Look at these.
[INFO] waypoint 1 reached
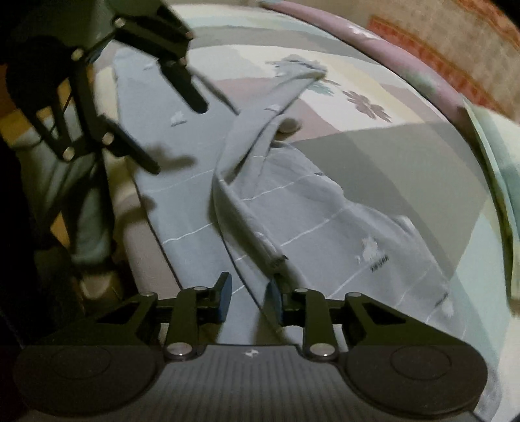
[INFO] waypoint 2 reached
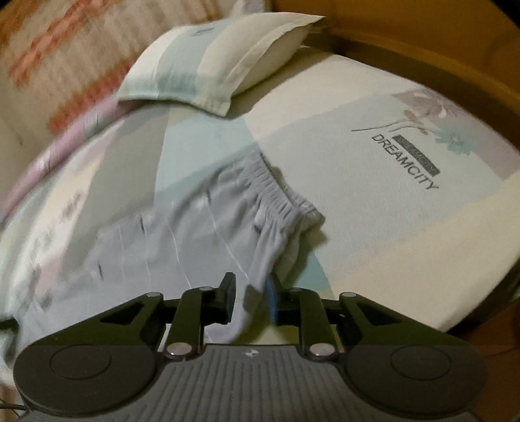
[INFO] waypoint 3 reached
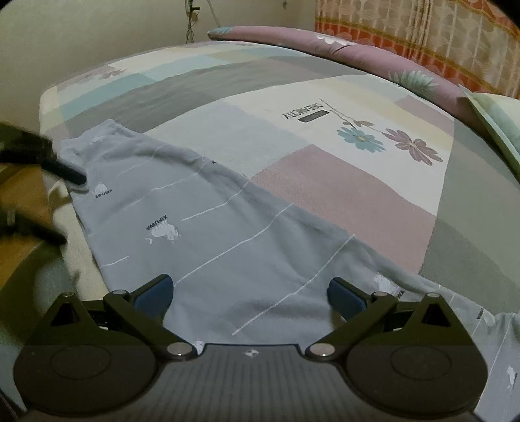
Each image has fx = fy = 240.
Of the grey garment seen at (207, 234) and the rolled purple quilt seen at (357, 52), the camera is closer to the grey garment.
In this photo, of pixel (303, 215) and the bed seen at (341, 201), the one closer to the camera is pixel (303, 215).
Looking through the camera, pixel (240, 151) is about 26cm away.
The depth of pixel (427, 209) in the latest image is 22cm.
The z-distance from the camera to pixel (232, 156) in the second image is 34cm.
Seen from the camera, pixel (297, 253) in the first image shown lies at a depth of 19cm.
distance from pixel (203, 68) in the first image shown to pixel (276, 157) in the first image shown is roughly 25cm
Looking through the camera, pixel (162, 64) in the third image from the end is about 14cm away.
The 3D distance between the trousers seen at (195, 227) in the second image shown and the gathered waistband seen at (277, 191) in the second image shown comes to 10cm.
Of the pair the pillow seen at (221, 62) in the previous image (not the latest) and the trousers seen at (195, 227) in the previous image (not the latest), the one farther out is the pillow.
